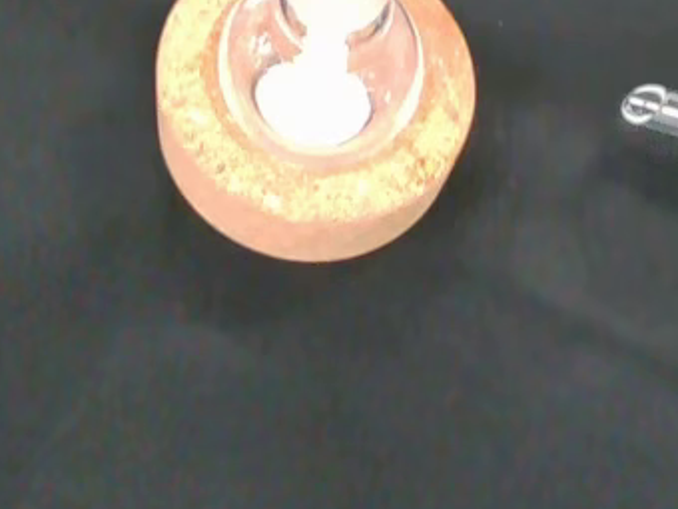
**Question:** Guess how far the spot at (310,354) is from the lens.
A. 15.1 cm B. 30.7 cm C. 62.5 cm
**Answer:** B

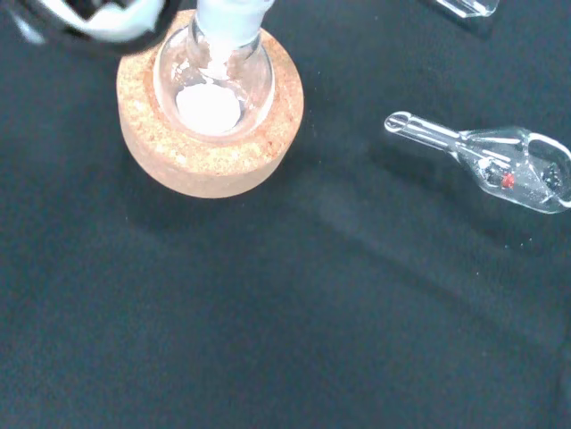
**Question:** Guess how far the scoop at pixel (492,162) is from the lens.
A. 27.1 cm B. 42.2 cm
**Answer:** A

